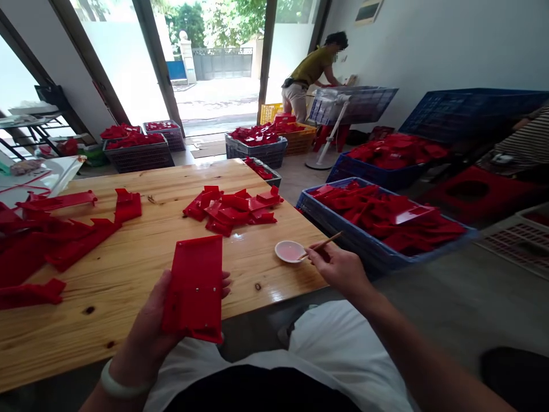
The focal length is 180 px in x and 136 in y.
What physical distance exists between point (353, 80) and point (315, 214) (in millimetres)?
2781

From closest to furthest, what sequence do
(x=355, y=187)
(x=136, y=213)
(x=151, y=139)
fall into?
(x=136, y=213) → (x=355, y=187) → (x=151, y=139)

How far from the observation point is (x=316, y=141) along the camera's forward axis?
2.733m

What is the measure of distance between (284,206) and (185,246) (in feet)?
1.291

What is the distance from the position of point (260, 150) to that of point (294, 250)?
1.663m

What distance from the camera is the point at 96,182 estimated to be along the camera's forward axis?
562mm

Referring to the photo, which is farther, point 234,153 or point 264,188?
point 234,153

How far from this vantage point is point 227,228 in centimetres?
46.2

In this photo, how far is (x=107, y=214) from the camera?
0.446 meters

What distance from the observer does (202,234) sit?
0.451 m

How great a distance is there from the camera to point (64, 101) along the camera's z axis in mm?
1459

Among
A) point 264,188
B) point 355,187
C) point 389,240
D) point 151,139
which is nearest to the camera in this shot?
point 264,188

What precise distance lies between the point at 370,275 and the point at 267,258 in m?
0.941

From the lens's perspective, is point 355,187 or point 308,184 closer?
point 355,187

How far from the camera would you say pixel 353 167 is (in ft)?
5.617

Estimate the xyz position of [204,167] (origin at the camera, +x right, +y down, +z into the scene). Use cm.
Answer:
(-31.4, -23.2, 75.6)

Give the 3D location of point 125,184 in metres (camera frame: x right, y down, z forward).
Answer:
(-0.572, -0.113, 0.576)

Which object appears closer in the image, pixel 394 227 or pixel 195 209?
pixel 195 209

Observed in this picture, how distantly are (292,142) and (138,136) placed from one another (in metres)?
1.750

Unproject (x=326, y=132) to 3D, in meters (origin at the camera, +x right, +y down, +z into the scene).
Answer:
(0.582, -1.173, 2.379)

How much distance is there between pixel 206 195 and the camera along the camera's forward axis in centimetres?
52.5

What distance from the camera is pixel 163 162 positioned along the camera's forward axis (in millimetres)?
1902

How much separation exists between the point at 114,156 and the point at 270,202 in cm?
190.2
